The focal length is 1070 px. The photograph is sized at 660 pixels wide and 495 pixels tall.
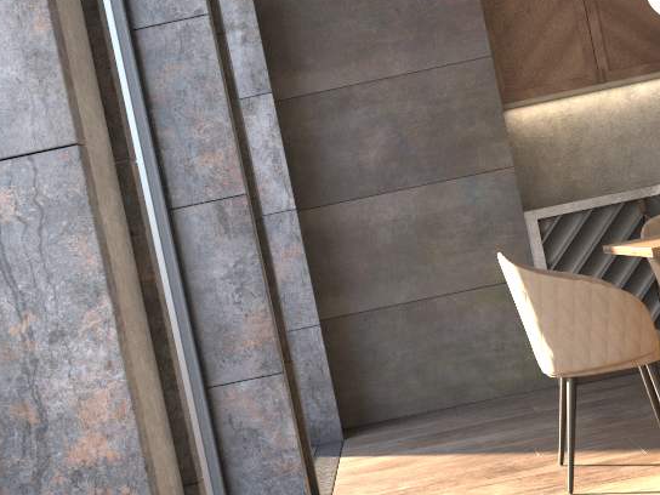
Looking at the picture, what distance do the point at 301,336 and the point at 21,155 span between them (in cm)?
387

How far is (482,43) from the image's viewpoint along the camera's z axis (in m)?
5.71

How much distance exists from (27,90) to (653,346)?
2.50m

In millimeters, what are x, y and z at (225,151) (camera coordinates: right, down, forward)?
(-344, -316, 3535)

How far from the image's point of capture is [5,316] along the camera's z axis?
1634 mm

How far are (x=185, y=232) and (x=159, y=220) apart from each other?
0.10m

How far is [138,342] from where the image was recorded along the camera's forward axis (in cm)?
186

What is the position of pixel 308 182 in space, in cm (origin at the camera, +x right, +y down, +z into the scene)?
(-11, -35, 577)

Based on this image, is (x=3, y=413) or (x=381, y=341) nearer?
(x=3, y=413)

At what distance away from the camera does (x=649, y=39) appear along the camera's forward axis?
5.80 m

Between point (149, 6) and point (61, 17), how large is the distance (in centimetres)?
180

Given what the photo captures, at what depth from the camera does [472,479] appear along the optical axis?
4.05 m

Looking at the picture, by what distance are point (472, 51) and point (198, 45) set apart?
8.24ft

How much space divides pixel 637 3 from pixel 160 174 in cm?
337

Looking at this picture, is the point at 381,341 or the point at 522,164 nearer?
the point at 381,341

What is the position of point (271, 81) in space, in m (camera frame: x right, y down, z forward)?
(-0.31, -0.89, 5.78)

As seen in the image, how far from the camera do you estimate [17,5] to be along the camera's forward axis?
1.63 metres

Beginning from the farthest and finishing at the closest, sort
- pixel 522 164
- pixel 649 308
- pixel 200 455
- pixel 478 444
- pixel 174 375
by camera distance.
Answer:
pixel 522 164 → pixel 649 308 → pixel 478 444 → pixel 200 455 → pixel 174 375

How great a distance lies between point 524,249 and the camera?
5710 millimetres

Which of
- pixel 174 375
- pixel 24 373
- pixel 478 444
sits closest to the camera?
pixel 24 373

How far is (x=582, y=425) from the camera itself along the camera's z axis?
461 cm

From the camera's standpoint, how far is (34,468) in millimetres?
1635

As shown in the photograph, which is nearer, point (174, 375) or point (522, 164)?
point (174, 375)
